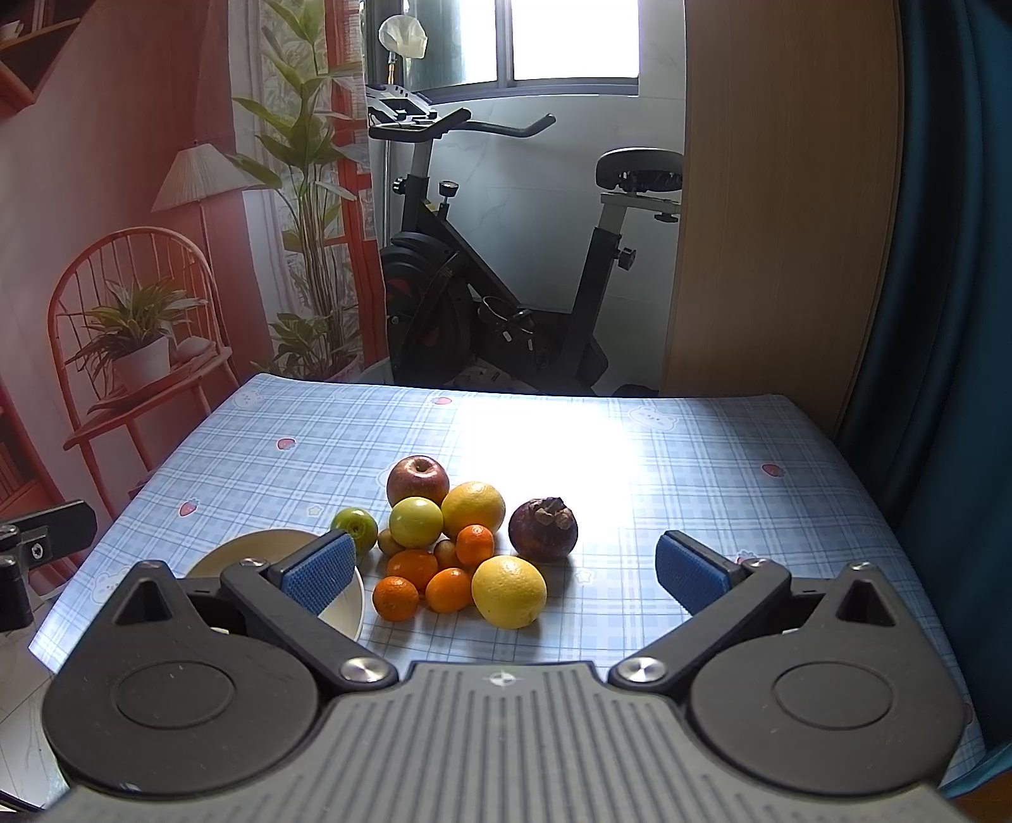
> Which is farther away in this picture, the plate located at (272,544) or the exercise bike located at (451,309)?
exercise bike
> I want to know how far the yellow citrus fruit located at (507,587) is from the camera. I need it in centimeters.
34.0
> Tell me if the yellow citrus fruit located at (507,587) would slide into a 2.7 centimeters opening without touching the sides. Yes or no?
no
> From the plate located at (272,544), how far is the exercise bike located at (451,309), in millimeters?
1036
